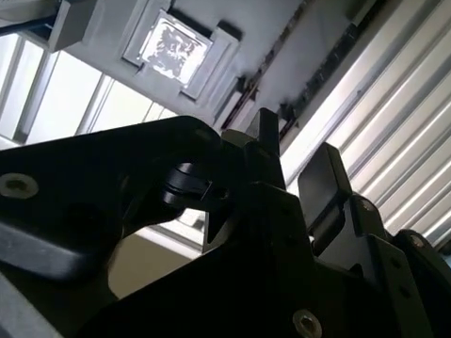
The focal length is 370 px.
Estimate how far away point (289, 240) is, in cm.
8.0
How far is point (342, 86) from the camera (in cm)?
27.1
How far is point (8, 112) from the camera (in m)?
0.28
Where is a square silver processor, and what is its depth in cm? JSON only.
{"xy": [174, 49], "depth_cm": 23.8}
